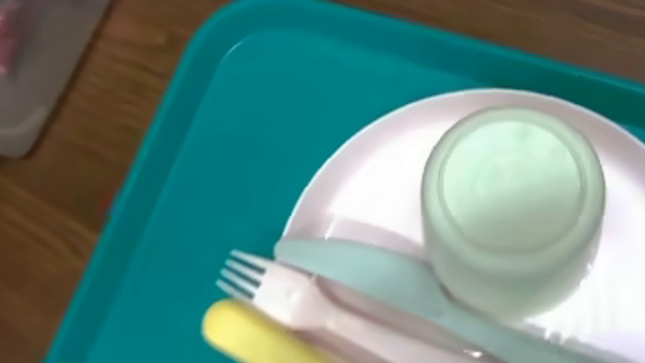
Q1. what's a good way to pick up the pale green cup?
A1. grip it gently around its sides and lift it straight up off the plate.

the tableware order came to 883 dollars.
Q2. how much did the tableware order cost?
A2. 883 dollars

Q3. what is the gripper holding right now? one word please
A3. nothing

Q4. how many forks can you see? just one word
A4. one

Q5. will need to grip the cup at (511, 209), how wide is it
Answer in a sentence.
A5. I'd say 5.9 cm.

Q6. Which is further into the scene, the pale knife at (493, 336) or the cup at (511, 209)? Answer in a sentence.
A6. The pale knife is the more distant one.

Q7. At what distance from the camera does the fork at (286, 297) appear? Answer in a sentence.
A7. The depth is 26.0 cm.

